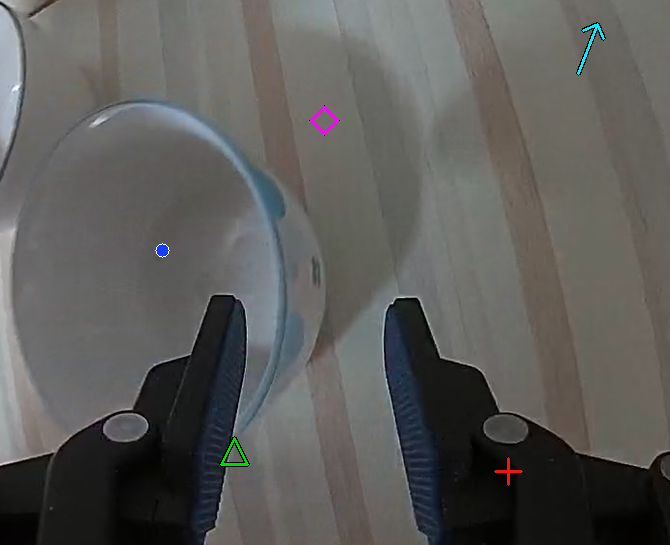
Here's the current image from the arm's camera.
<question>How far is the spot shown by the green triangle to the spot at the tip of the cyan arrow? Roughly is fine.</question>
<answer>21 centimeters.</answer>
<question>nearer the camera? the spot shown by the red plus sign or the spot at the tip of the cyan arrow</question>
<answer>The spot shown by the red plus sign.</answer>
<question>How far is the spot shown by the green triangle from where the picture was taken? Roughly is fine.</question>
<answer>24 centimeters.</answer>
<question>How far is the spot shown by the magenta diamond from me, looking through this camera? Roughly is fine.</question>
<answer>22 centimeters.</answer>
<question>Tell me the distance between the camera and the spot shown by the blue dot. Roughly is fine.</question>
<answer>25 centimeters.</answer>
